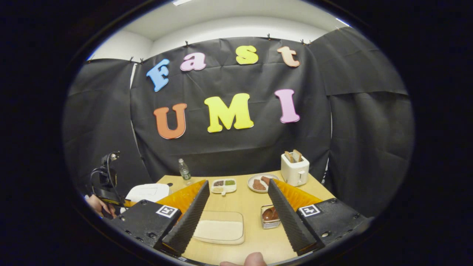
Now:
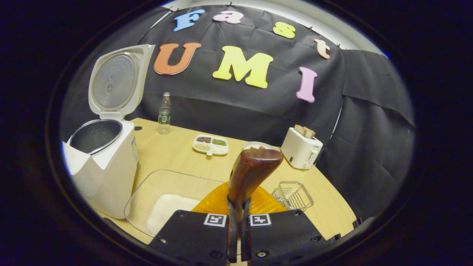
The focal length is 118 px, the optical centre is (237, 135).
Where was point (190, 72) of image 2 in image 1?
[189, 132]
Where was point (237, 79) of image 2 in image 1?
[227, 127]
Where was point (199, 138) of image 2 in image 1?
[215, 183]
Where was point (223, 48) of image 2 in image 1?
[205, 102]
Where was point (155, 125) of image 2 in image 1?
[180, 179]
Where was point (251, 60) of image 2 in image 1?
[231, 106]
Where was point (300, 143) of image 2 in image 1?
[289, 168]
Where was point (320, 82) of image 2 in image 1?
[300, 95]
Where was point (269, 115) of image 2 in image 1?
[264, 147]
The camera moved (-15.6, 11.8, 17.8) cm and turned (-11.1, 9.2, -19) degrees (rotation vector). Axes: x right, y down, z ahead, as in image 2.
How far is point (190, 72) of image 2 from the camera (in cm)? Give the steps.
In image 1: (189, 132)
Lens distortion: too large to triangulate
Depth by eye: about 59.6 cm
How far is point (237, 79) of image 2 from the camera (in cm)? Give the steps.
In image 1: (227, 127)
Lens distortion: too large to triangulate
Depth by eye: about 65.5 cm
